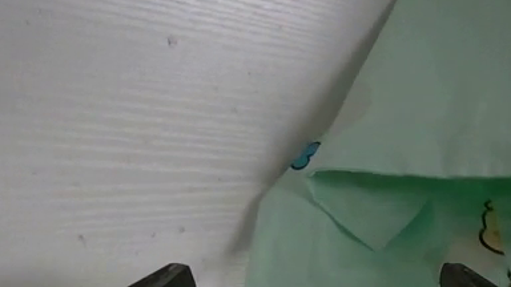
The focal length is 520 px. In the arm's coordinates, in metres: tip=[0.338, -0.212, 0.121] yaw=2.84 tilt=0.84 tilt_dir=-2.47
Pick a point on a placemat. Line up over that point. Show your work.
Placemat: pixel (502, 156)
Spot straight below the gripper: (196, 206)
Offset right in the picture ≈ 0.136 m
Offset up in the picture ≈ 0.019 m
Picture right, in the arm's axes = (cos(yaw), sin(yaw)) = (cos(2.84), sin(2.84)) = (-0.955, 0.297)
Picture up, in the arm's axes = (-sin(yaw), cos(yaw)) = (-0.297, -0.955)
Move = offset right × picture right + offset up × picture up = 0.136 × (-0.955, 0.297) + 0.019 × (-0.297, -0.955) = (-0.136, 0.022) m
New position = tip + move = (0.338, -0.212) + (-0.136, 0.022) = (0.202, -0.190) m
Length of the move = √((-0.136)² + 0.022²) = 0.138 m
Lined up before the move (within 0.02 m)? 0.138 ≥ 0.02, so no
